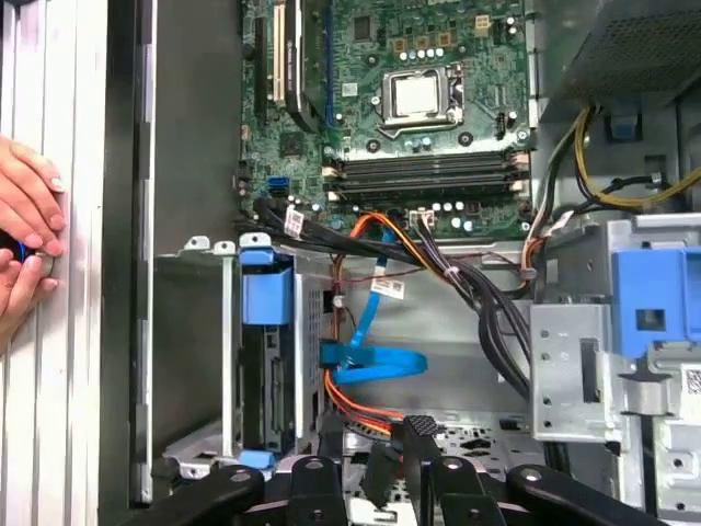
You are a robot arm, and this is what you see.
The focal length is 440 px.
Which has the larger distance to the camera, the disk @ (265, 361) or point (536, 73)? Point (536, 73).
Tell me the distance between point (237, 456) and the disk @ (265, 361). 5.3 centimetres.
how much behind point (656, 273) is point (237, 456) 5.1 centimetres.
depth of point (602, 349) 19.1 centimetres.
